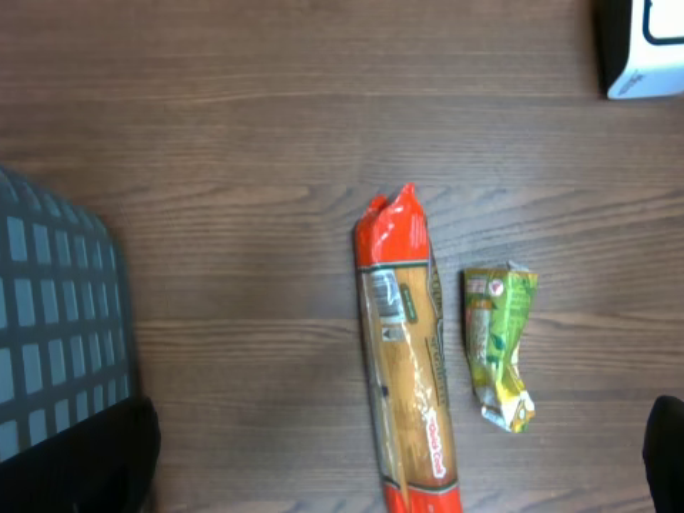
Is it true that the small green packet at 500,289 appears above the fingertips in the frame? yes
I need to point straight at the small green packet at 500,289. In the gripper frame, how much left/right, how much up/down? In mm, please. 85 mm right and 117 mm down
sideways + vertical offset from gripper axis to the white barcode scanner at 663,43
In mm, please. 231 mm right and 65 mm up
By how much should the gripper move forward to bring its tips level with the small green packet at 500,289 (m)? 0.257 m
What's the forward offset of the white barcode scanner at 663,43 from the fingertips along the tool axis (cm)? 36.7 cm
